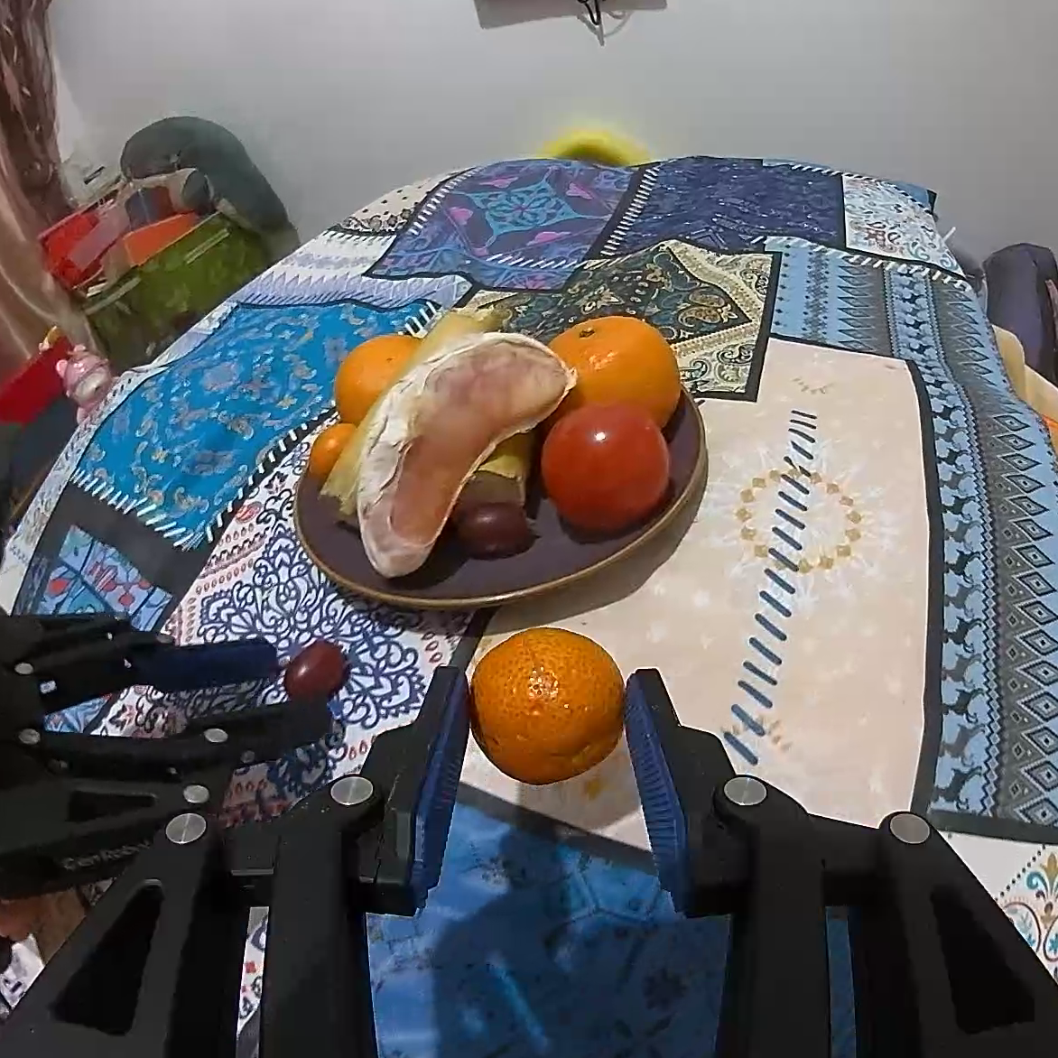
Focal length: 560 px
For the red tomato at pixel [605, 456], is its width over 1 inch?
yes
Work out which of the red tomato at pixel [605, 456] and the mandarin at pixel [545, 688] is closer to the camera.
mandarin
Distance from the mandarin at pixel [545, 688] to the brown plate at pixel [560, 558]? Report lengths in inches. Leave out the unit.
4
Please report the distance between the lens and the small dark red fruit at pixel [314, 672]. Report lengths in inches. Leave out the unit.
8
